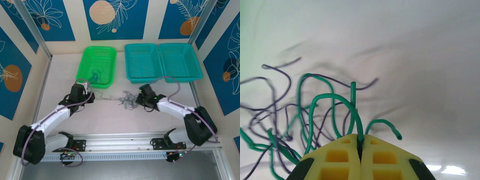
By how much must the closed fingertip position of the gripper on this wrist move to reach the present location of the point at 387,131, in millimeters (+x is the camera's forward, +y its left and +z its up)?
(36, -24, -3)

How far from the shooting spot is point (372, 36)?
0.13 m

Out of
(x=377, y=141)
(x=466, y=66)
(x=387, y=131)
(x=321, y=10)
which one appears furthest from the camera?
(x=321, y=10)

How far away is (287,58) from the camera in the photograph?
175 mm

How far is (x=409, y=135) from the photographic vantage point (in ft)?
0.40

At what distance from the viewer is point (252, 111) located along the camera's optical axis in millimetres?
206

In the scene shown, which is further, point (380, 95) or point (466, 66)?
point (380, 95)

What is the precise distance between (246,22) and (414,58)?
231 mm

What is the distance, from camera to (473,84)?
0.10m

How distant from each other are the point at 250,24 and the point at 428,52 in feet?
0.75

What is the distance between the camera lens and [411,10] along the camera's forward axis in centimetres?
11.9

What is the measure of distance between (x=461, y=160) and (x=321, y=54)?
0.505 feet

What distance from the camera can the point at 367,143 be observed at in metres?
0.08

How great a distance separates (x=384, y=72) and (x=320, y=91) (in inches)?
2.83

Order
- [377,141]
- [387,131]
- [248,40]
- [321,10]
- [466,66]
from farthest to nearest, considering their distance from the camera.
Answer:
1. [248,40]
2. [321,10]
3. [387,131]
4. [466,66]
5. [377,141]

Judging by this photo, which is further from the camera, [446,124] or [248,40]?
[248,40]

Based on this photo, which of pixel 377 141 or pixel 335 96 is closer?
pixel 377 141

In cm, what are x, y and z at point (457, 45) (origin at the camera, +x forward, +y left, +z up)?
(10.7, -7.2, 3.3)

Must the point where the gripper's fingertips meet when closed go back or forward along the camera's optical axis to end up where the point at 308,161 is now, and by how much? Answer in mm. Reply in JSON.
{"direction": "back", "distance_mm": 32}

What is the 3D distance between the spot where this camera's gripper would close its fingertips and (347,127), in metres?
0.05

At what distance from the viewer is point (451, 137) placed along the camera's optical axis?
0.364 ft

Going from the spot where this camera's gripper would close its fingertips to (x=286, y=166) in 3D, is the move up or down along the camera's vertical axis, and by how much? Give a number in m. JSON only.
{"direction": "down", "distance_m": 0.062}

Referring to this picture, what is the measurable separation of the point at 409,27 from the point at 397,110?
2.73 inches

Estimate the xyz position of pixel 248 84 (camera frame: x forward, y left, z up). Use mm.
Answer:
(207, 157, 8)

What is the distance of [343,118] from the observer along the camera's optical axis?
147 millimetres

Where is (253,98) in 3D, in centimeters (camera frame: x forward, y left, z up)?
(20.4, 14.8, -1.2)

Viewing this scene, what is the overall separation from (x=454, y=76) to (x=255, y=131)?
0.25 meters
